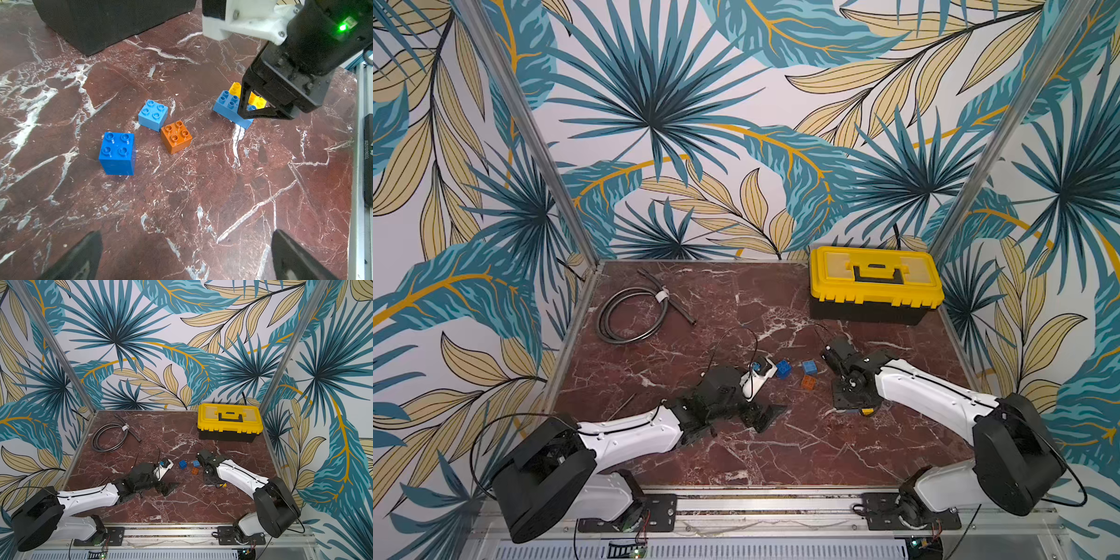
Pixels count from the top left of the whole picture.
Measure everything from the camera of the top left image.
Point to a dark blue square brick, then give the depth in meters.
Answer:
(117, 151), 0.185 meters

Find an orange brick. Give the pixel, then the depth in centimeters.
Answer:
[175,137], 22.9 centimeters

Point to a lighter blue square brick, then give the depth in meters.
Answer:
[153,114], 0.238 meters

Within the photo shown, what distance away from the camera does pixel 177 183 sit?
219mm

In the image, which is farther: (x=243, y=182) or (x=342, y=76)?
(x=342, y=76)

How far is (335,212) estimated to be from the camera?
0.772 feet

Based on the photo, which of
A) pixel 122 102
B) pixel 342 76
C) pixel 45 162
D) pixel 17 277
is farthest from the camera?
pixel 342 76

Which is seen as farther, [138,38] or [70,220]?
[138,38]

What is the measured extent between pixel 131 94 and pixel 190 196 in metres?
0.18

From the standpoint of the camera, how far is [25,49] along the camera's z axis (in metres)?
0.29

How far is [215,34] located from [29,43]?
329 millimetres

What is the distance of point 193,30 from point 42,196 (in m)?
0.42

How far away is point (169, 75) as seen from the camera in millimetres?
320

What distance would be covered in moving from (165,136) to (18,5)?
1.387 ft

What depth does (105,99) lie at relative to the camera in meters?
0.27

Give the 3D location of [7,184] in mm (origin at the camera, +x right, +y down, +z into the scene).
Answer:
(-192, 45, 185)

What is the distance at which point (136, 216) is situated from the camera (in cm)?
19.1

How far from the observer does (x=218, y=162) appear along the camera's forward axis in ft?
0.80

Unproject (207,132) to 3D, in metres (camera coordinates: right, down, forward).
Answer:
(0.032, -0.010, 0.267)

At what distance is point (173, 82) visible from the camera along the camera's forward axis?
1.027ft
